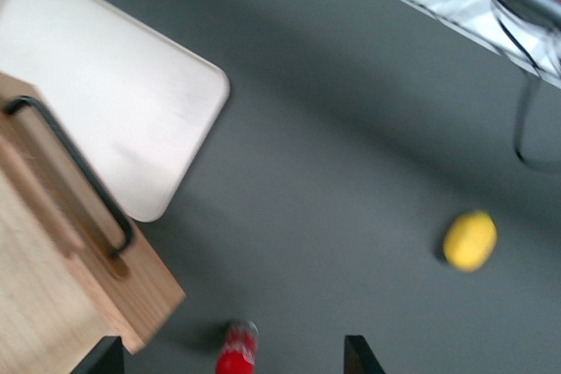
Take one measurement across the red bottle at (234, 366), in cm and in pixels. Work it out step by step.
Real span ≈ 5.0 cm
Edge pixels: (217, 361), (252, 372)
Span in pixels = √((252 - 217)² + (372 - 361)²) = 37 px
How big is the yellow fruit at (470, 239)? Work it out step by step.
Real span ≈ 9.1 cm
Edge pixels: (455, 266), (486, 213)
Span in pixels = √((486 - 455)² + (266 - 213)²) = 61 px
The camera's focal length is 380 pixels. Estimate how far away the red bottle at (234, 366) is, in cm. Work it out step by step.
Distance from the camera = focal length × real span / span in pixels = 380 × 5.0 / 37 = 51.4 cm
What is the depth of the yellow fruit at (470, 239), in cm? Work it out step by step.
Distance from the camera = focal length × real span / span in pixels = 380 × 9.1 / 61 = 56.7 cm
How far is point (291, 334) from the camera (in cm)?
62.3
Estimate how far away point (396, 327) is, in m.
0.612
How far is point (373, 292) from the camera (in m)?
0.606
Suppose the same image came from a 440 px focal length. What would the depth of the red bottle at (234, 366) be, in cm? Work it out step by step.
Distance from the camera = focal length × real span / span in pixels = 440 × 5.0 / 37 = 59.5 cm
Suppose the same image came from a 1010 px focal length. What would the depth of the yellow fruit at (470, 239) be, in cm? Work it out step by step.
Distance from the camera = focal length × real span / span in pixels = 1010 × 9.1 / 61 = 150.7 cm
